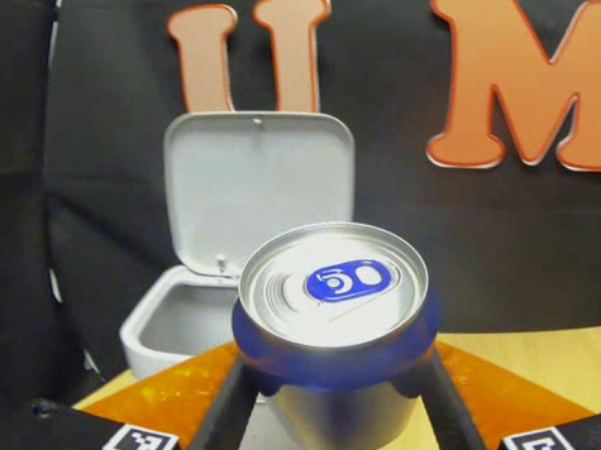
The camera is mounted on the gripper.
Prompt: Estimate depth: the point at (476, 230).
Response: It's 26.2 in away.

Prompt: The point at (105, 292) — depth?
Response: About 33.5 in.

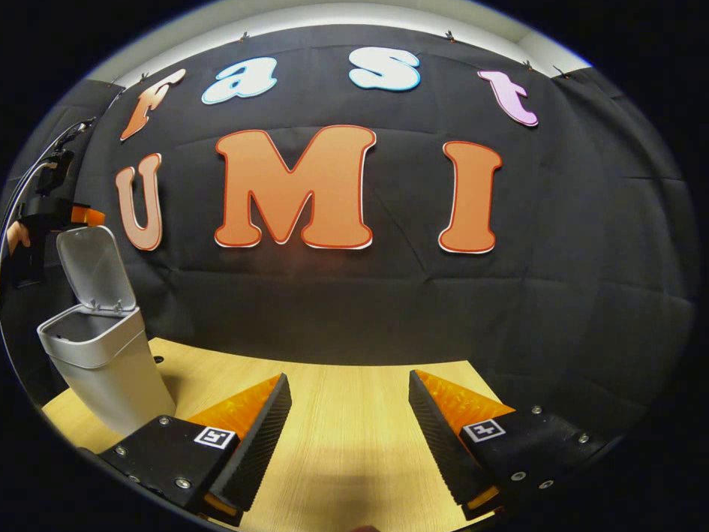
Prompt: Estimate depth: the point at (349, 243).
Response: It's 19.4 in away.

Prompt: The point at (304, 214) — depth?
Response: About 18.6 in.

